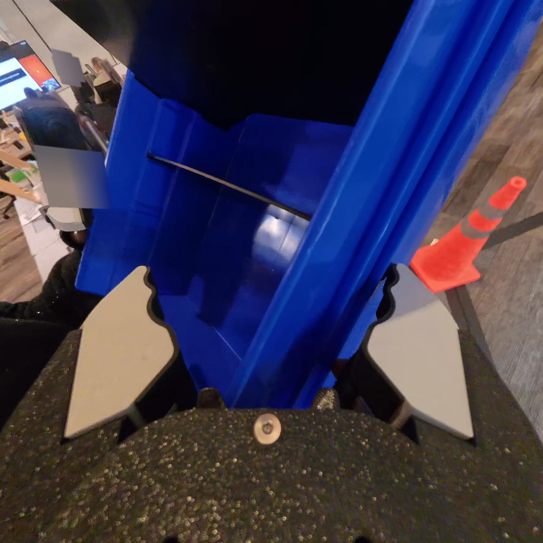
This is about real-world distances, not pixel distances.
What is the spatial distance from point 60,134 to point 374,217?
11.99 inches

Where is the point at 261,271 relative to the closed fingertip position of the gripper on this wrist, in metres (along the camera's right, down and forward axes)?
(-0.008, 0.009, 0.063)

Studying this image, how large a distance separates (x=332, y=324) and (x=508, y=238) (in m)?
2.042

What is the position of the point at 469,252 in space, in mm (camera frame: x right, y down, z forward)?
(992, -97, 1141)

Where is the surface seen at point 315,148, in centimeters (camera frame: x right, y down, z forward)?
(3.5, -9.7, 18.0)

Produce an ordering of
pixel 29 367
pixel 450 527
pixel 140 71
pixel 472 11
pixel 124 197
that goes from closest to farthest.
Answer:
pixel 450 527 → pixel 472 11 → pixel 140 71 → pixel 124 197 → pixel 29 367

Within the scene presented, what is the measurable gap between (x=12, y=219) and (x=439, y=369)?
5348 millimetres

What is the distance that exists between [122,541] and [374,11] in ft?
0.571

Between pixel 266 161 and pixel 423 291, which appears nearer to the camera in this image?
pixel 423 291

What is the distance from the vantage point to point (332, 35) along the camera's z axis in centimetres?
10.9

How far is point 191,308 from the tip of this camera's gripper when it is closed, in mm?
154

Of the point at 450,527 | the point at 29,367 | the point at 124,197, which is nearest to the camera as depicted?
the point at 450,527

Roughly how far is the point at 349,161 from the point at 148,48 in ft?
0.550

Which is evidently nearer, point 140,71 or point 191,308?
point 140,71

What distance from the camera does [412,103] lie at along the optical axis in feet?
0.253

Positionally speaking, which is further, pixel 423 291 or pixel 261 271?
pixel 261 271

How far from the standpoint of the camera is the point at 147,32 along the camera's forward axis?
0.443 feet

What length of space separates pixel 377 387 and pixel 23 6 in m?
9.368

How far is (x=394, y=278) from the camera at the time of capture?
10.4cm

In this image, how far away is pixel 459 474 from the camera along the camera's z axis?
46 mm

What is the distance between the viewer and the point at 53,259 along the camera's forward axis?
124.7 centimetres

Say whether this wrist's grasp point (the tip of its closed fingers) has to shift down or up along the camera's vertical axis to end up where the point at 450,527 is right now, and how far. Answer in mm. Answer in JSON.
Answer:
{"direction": "down", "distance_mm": 52}

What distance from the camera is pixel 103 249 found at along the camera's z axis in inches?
8.37

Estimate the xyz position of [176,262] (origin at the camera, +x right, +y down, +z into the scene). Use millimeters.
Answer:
(-107, -11, 259)

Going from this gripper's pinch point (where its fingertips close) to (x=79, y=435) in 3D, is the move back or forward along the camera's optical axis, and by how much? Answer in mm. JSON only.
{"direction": "back", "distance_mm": 91}

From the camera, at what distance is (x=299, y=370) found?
0.109m

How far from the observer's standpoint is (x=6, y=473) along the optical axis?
0.047 m
